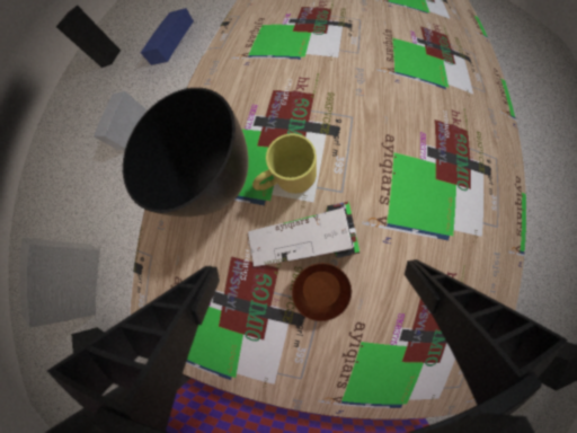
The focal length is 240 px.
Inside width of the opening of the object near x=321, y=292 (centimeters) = 9.1
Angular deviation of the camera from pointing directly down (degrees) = 11
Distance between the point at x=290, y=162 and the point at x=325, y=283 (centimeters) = 21.8
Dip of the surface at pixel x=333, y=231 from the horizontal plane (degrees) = 16
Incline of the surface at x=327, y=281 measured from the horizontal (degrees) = 0
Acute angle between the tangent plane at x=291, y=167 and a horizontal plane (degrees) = 0
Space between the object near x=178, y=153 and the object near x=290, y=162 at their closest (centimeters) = 1.7
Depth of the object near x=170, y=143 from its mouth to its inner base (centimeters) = 13.6
